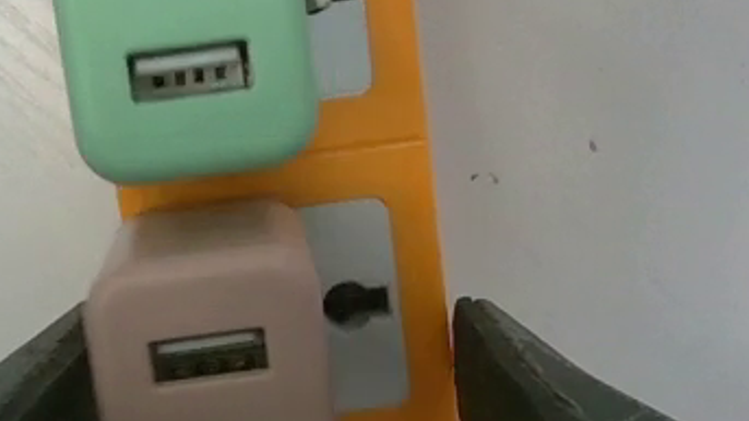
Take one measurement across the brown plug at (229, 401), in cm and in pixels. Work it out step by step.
True span ≈ 2.6 cm
Edge pixels: (101, 418), (331, 388)
Apparent span = sqrt((331 - 101)^2 + (418 - 388)^2) = 232 px
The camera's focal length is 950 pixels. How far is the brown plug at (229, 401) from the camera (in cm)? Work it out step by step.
Distance = focal length * true span / apparent span = 950 * 2.6 / 232 = 10.6 cm
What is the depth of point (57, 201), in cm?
18.7
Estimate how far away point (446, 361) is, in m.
0.145
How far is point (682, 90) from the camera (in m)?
0.186
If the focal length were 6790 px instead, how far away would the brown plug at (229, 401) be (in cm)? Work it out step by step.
Distance = focal length * true span / apparent span = 6790 * 2.6 / 232 = 76.1 cm
